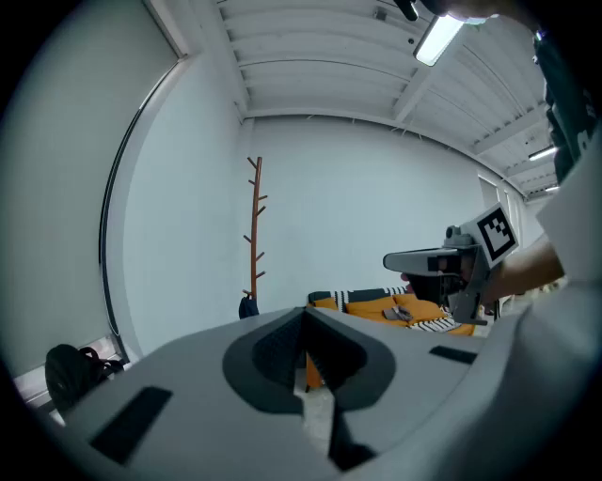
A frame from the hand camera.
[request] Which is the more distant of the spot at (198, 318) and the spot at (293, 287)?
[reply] The spot at (293, 287).
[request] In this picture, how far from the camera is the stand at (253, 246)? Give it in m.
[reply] 0.82 m.
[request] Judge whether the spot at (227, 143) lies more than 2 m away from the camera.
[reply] No.
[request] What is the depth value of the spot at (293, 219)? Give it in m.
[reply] 1.34 m.
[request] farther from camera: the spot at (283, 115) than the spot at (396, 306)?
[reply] Yes.
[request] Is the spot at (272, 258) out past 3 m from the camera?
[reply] No.
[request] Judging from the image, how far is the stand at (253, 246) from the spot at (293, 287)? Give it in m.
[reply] 0.70 m.
